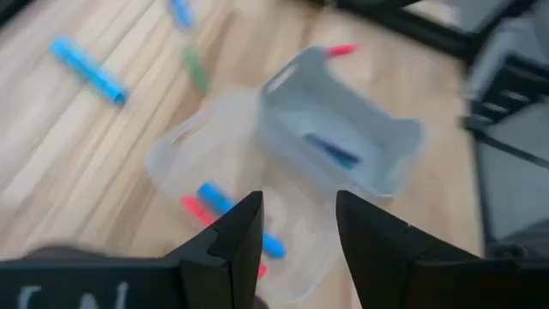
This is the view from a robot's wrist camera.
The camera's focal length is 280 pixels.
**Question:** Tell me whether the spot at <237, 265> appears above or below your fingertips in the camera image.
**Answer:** The spot at <237, 265> appears below the fingertips in the camera image.

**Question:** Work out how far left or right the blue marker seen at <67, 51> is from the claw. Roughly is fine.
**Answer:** Should be 0.28 m to the left.

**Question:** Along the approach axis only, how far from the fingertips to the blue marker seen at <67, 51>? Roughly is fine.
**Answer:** 0.28 m more.

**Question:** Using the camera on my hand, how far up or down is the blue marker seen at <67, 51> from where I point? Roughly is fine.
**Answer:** Moving 0.06 m up aligns it.

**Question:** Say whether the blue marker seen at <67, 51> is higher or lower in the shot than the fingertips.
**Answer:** The blue marker seen at <67, 51> is higher in the shot.

